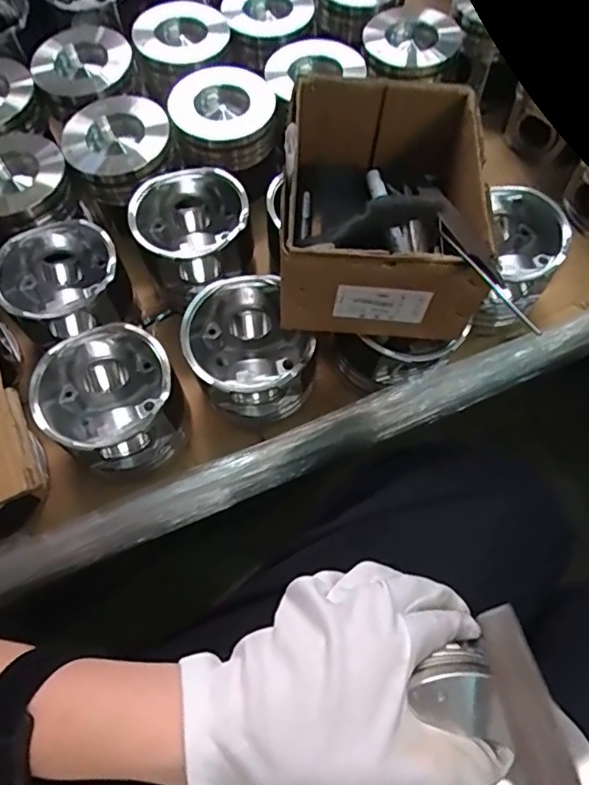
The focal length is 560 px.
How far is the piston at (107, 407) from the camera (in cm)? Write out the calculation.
Edge pixels: (28, 399), (184, 399)
Actual span ≈ 13.5 cm
Apparent span = 184 - 28 = 156 px
Depth = focal length · actual span / apparent span = 560 · 13.5 / 156 = 48.5 cm
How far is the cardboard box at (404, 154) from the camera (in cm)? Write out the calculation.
Edge pixels: (388, 79), (388, 337)
Actual span ≈ 21.3 cm
Apparent span = 337 - 79 = 258 px
Depth = focal length · actual span / apparent span = 560 · 21.3 / 258 = 46.2 cm
